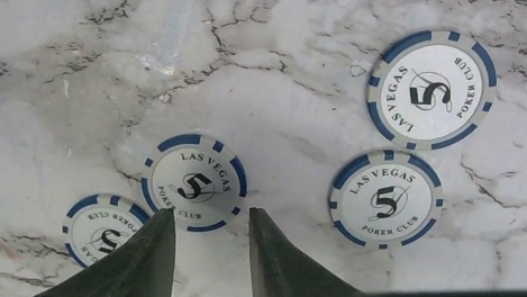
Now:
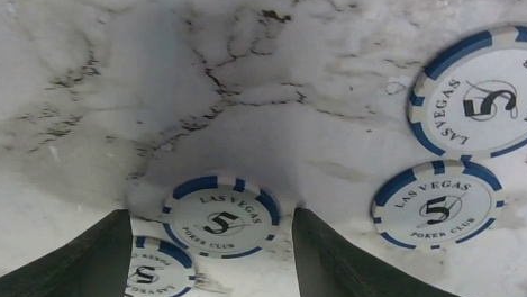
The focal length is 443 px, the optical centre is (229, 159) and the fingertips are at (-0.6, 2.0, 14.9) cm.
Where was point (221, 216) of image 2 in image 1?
[196, 178]
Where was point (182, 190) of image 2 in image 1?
[167, 144]
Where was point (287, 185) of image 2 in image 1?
[259, 155]
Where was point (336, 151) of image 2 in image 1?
[305, 126]
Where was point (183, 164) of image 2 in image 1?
[174, 118]
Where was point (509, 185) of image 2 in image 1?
[447, 186]
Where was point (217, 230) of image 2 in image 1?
[189, 194]
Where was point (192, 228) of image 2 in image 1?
[167, 189]
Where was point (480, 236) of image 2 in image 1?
[423, 241]
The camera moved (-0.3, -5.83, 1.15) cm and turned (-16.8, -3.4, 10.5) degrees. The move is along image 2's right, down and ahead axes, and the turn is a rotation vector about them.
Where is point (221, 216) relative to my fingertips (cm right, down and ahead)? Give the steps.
Match in image 1: (196, 178)
Lens distortion: small
With the camera's turn undone = (196, 178) rotated by (16.8, 3.4, -10.5) degrees = (214, 50)
Shift in y = 50 - 216 = -166 px
Pixels from centre = 50 - 159 = -109 px
Depth = (focal length × move down - pixels from centre × move ahead) / shift = (443 × (-5.83) - (-109) × 1.15) / (-166) = (-2582.69 - (-125.35)) / (-166) = -2457.34 / (-166) = 14.8 cm
Right of the camera = (x - centre x) × depth / focal length = (221 - 229) × 14.8 / 443 = -0.3 cm
Down from the camera = (y - centre y) × depth / focal length = (216 - 159) × 14.8 / 443 = 1.9 cm
From the fingertips = (right, down, depth) - fingertips = (-0.3, 1.9, 14.8) - (-0.6, 2.0, 14.9) = (0.3, -0.1, -0.1) cm
Between the fingers? yes
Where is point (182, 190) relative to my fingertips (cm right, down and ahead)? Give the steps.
Match in image 1: (167, 144)
Lens distortion: small
With the camera's turn undone = (167, 144) rotated by (16.8, 3.4, -10.5) degrees = (177, 20)
Shift in y = 20 - 190 = -170 px
Pixels from centre = 20 - 159 = -139 px
Depth = (focal length × move down - pixels from centre × move ahead) / shift = (443 × (-5.83) - (-139) × 1.15) / (-170) = (-2582.69 - (-159.85)) / (-170) = -2422.84 / (-170) = 14.3 cm
Right of the camera = (x - centre x) × depth / focal length = (182 - 229) × 14.3 / 443 = -1.5 cm
Down from the camera = (y - centre y) × depth / focal length = (190 - 159) × 14.3 / 443 = 1.0 cm
From the fingertips = (right, down, depth) - fingertips = (-1.5, 1.0, 14.3) - (-0.6, 2.0, 14.9) = (-0.9, -1.0, -0.6) cm
Between the fingers? maybe
